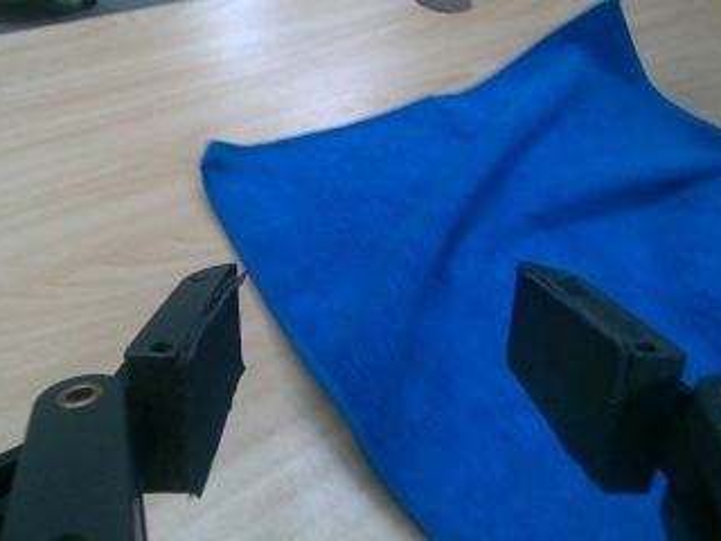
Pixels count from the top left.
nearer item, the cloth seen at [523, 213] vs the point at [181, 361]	the point at [181, 361]
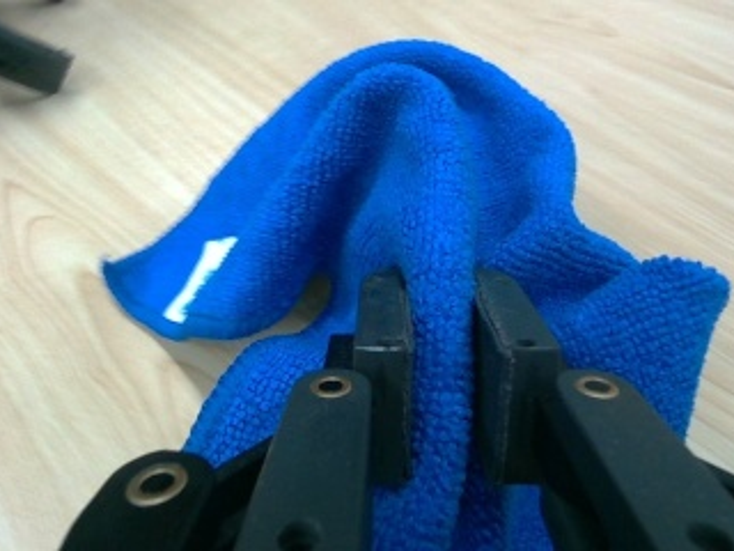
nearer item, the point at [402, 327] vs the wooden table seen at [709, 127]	the point at [402, 327]
